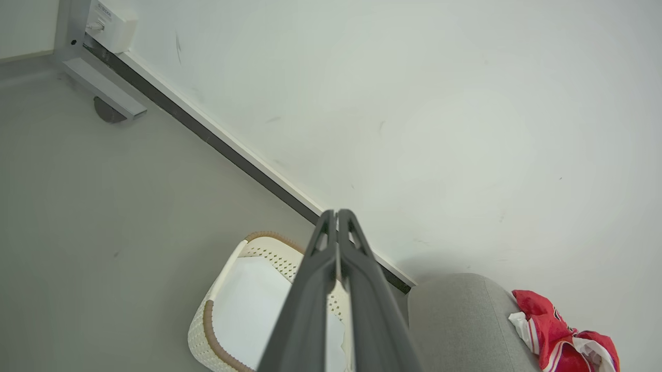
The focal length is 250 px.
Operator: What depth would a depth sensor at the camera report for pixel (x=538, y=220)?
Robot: ~69.0 cm
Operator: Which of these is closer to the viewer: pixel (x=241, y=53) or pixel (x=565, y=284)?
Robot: Pixel (x=241, y=53)
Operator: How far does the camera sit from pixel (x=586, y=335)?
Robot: ~49.5 cm
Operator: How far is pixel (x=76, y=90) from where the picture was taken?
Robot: ~53.5 cm
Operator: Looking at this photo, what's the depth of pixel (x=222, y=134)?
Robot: ~68.7 cm
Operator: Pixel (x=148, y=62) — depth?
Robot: ~61.3 cm
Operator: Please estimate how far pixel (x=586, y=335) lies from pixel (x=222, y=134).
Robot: ~96.9 cm
